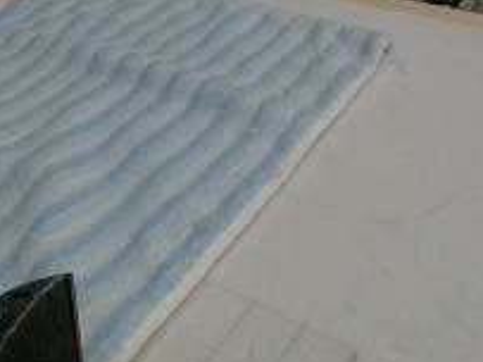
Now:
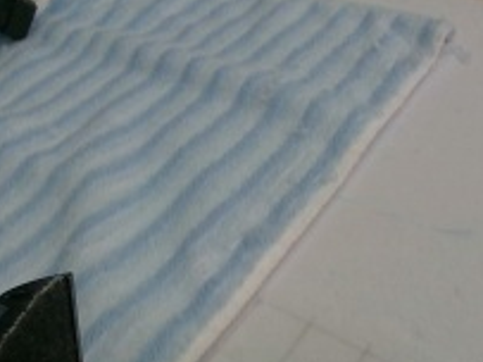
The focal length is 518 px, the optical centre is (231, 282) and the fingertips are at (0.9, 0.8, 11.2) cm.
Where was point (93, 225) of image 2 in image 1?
[53, 215]
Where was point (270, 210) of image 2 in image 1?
[219, 202]
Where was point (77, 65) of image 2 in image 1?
[38, 67]
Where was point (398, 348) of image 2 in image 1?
[332, 323]
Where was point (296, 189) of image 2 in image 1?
[244, 183]
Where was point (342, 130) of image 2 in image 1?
[288, 131]
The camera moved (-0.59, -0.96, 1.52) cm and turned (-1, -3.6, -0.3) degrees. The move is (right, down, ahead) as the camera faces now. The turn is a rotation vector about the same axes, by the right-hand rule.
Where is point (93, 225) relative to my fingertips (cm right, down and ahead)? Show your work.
Match in image 1: (53, 215)
Lens distortion: small
With the camera's turn undone = (53, 215) rotated by (1, 3.6, 0.3) degrees = (89, 206)
Shift in y = 206 - 225 = -19 px
Pixels from centre = 206 - 282 = -76 px
Depth = (focal length * move down - pixels from centre * move ahead) / shift = (518 * (-0.96) - (-76) * 1.52) / (-19) = (-497.28 - (-115.52)) / (-19) = -381.76 / (-19) = 20.1 cm
Right of the camera = (x - centre x) * depth / focal length = (93 - 231) * 20.1 / 518 = -5.4 cm
Down from the camera = (y - centre y) * depth / focal length = (225 - 282) * 20.1 / 518 = -2.2 cm
From the fingertips = (right, down, depth) - fingertips = (-5.4, -2.2, 20.1) - (0.9, 0.8, 11.2) = (-6.3, -3.0, 8.9) cm
Between the fingers? no
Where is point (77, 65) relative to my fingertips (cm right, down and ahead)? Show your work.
Match in image 1: (38, 67)
Lens distortion: small
With the camera's turn undone = (38, 67) rotated by (1, 3.6, 0.3) degrees = (74, 60)
Shift in y = 60 - 65 = -5 px, too small to triangulate
Estimated depth ≈ 29.4 cm
Right of the camera = (x - centre x) * depth / focal length = (77 - 231) * 29.4 / 518 = -8.7 cm
Down from the camera = (y - centre y) * depth / focal length = (65 - 282) * 29.4 / 518 = -12.3 cm
From the fingertips = (right, down, depth) - fingertips = (-8.7, -12.3, 29.4) - (0.9, 0.8, 11.2) = (-9.6, -13.1, 18.2) cm
Between the fingers? no
